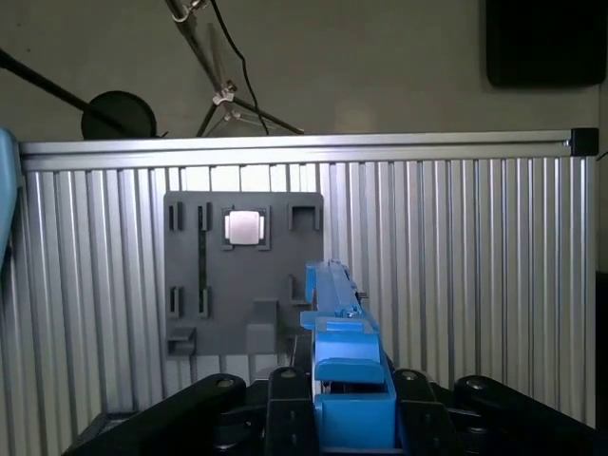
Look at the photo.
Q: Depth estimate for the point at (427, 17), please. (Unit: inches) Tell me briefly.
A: The camera sees the point at (427, 17) at a depth of 52.1 inches.
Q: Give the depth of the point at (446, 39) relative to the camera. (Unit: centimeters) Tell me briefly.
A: From the viewpoint of this photo, the point at (446, 39) is 133.2 centimeters away.
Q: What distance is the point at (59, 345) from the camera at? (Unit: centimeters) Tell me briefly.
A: Seen from the camera, the point at (59, 345) lies at a depth of 48.4 centimeters.
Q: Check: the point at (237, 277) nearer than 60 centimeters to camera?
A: yes
